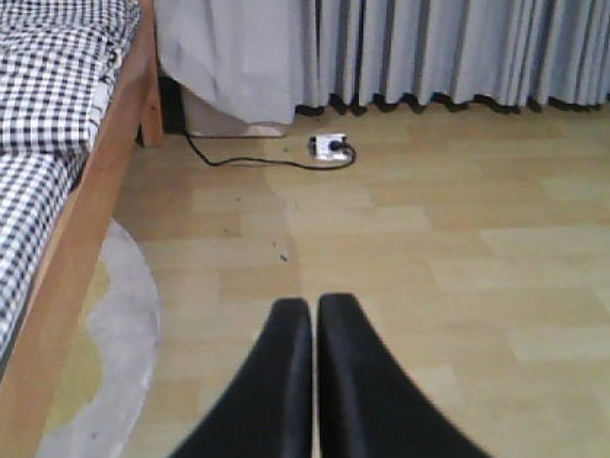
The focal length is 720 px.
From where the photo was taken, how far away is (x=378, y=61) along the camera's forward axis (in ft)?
7.670

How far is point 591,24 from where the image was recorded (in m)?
2.307

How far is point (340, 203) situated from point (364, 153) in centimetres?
30.2

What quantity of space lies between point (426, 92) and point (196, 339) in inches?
50.67

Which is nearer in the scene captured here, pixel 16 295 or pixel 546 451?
pixel 16 295

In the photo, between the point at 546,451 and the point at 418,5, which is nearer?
the point at 546,451

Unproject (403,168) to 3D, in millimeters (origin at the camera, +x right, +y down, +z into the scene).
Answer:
(291, -178, 2115)

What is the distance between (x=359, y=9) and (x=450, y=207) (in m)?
0.732

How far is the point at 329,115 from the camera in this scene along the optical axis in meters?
2.408

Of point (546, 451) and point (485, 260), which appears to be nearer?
point (546, 451)

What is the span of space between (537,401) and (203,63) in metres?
1.287

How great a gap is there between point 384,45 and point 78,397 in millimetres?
1488

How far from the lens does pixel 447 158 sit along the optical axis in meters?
2.173

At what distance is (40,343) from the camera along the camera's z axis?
3.229 feet

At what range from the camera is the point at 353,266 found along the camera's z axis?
171.0 centimetres

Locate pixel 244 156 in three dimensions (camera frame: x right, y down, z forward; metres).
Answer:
(-0.180, -0.216, 2.153)

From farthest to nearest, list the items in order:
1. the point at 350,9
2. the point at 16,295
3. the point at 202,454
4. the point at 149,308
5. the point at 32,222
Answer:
the point at 350,9 → the point at 149,308 → the point at 32,222 → the point at 16,295 → the point at 202,454

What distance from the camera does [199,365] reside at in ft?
4.690

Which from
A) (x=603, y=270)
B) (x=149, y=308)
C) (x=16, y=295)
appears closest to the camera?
(x=16, y=295)

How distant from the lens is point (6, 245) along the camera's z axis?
93.2cm

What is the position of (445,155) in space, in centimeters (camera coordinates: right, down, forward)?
(42.9, -22.4, 218.2)

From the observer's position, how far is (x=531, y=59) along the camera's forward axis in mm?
2345

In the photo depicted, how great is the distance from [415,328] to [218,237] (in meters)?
0.554
